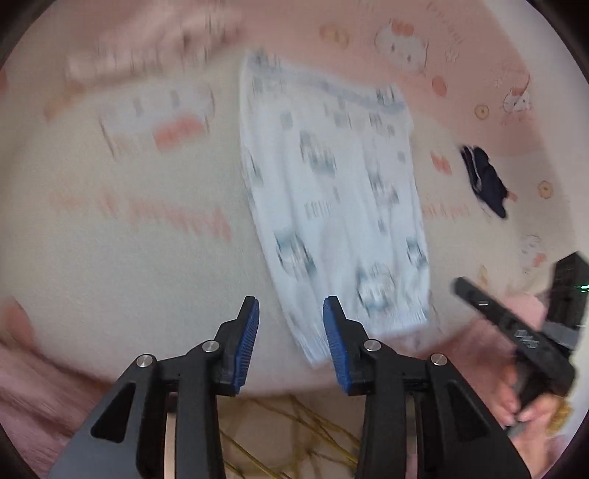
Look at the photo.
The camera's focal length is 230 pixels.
How far away from the viewer does point (411, 376) sit? Roughly is fine. Say it as you would aloud.
sixty-two millimetres
If you measured from the camera, how much farther would the pale blue printed garment at (330, 199) be than point (109, 247)? Roughly is fine. Say it as you would aloud.
seventy-one millimetres
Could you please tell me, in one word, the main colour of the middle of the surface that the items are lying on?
Cream.
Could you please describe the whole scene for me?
A black gripper with two blue-lined jaws reaches towards a pale blue cloth item with cartoon prints, laid out on a cream and pink patterned cover. A small dark folded item lies to the upper right, and pink fabric is bunched around the edges. At the right, a hand is near another black gripper-like device.
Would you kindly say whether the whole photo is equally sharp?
No, the gripper's jaws in the foreground look sharp, while much of the background is soft and blurry.
